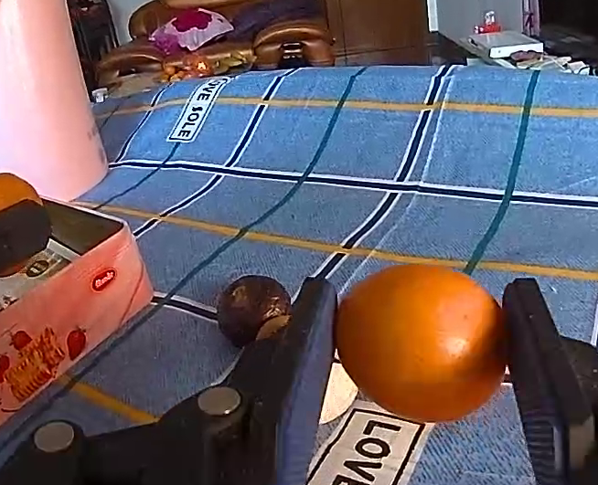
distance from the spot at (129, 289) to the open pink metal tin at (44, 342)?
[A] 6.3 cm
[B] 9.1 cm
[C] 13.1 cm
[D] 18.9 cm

A

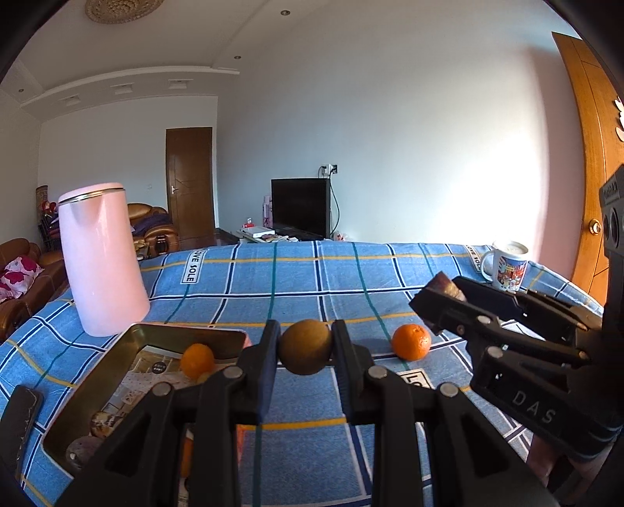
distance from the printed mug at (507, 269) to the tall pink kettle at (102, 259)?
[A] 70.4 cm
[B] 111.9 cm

A

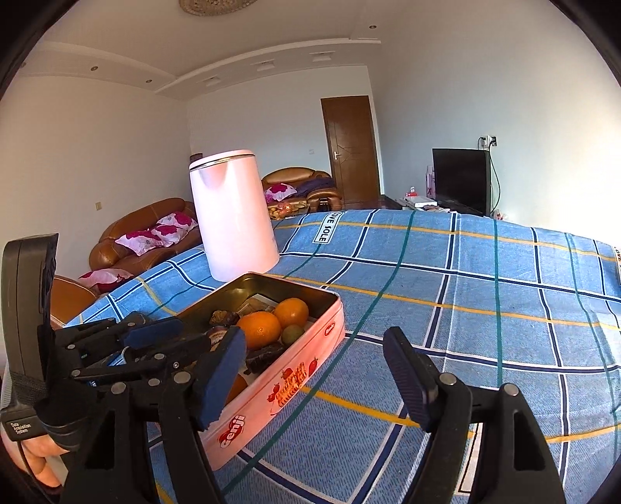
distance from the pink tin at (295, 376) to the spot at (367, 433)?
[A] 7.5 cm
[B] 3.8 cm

A

